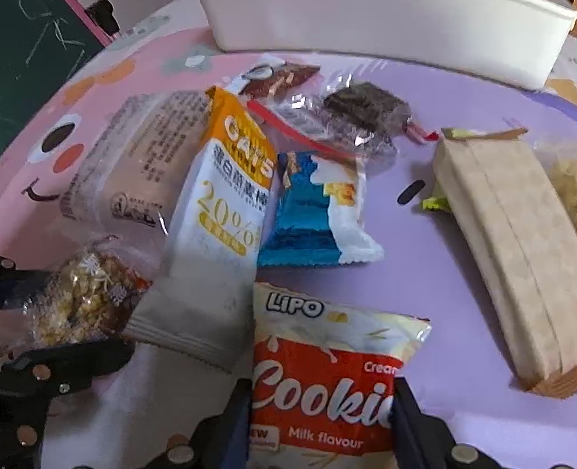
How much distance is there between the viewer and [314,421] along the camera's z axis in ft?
0.312

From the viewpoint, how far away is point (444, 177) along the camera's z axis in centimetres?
14.5

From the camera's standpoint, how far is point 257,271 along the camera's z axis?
0.155 metres

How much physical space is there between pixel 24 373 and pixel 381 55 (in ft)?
0.993

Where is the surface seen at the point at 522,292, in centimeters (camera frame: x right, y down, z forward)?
(8.9, 1.9, 11.1)

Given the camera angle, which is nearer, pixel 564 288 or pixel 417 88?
pixel 564 288

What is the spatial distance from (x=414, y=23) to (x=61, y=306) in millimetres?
282

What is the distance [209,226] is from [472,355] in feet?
0.373

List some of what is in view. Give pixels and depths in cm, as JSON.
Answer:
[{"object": "long beige paper sleeve", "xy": [521, 257], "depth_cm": 11.7}, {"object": "small brown packet", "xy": [280, 76], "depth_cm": 23.3}, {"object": "red-and-white Lipo cookie pack", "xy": [328, 389], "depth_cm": 10.0}, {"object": "blue wafer packet", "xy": [320, 211], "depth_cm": 14.2}]

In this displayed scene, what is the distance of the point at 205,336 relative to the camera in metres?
0.117

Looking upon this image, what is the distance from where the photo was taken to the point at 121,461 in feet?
0.376

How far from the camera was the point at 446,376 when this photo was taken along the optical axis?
118mm

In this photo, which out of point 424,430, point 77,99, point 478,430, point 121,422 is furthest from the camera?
point 77,99

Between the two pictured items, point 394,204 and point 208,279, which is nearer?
point 208,279

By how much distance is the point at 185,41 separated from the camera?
1.138 ft

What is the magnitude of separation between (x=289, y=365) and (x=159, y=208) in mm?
87

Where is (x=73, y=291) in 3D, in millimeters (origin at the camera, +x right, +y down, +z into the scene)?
(-91, 20, 125)

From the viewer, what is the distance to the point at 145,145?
0.162 meters
